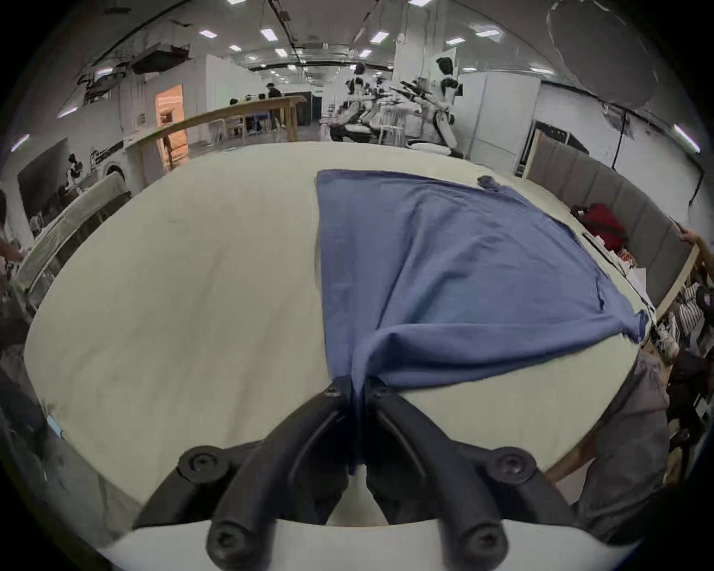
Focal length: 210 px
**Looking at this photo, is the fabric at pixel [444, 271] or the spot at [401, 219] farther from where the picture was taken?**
The more distant is the spot at [401, 219].

